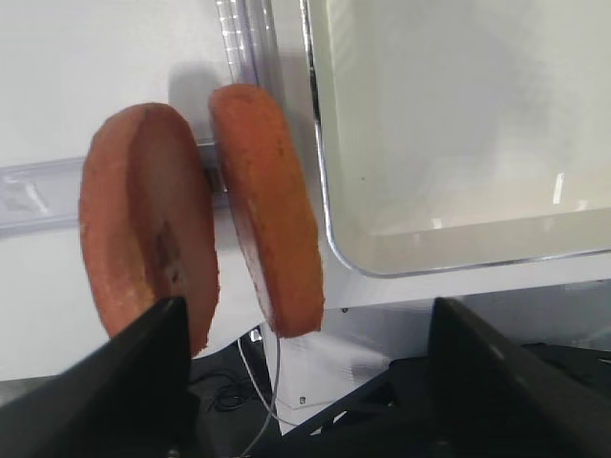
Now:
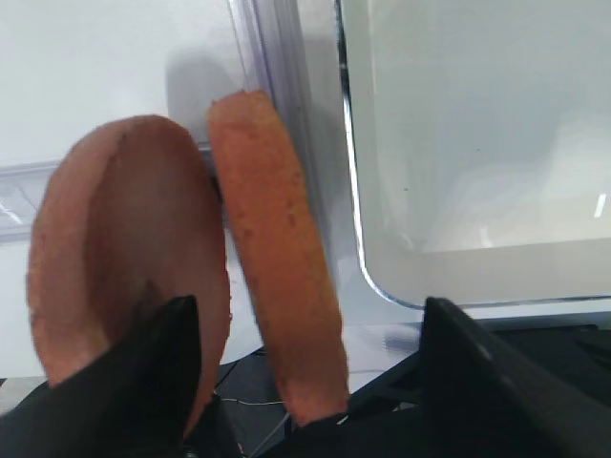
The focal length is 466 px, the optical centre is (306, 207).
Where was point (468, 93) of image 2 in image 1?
[406, 98]
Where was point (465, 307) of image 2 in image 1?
[416, 275]
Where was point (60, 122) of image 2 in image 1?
[76, 124]
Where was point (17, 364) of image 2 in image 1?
[7, 365]
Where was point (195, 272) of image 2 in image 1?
[194, 234]
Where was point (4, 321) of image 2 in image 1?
[0, 318]
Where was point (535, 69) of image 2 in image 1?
[454, 79]
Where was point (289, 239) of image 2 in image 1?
[280, 163]
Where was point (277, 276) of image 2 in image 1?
[271, 188]
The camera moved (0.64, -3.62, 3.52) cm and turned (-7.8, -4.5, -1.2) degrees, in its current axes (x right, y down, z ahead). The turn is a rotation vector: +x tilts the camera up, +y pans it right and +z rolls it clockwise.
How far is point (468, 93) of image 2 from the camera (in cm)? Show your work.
Same point in image 1: (406, 98)
Lens distortion: small
With the camera's turn undone = (406, 98) rotated by (7.8, 4.5, 1.2) degrees = (453, 28)
Parallax in y = 28 - 93 = -65 px
Pixels from centre = 28 - 207 = -179 px
Depth = (focal length · move down - pixels from centre · move ahead) / parallax = (466 · (-3.62) - (-179) · 3.52) / (-65) = (-1686.92 - (-630.08)) / (-65) = -1056.84 / (-65) = 16.3 cm
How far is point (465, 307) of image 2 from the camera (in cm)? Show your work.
Same point in image 1: (416, 275)
Lens distortion: small
With the camera's turn undone = (416, 275) rotated by (7.8, 4.5, 1.2) degrees = (453, 215)
Parallax in y = 215 - 307 = -92 px
Pixels from centre = 215 - 207 = 8 px
Depth = (focal length · move down - pixels from centre · move ahead) / parallax = (466 · (-3.62) - 8 · 3.52) / (-92) = (-1686.92 - 28.16) / (-92) = -1715.08 / (-92) = 18.6 cm
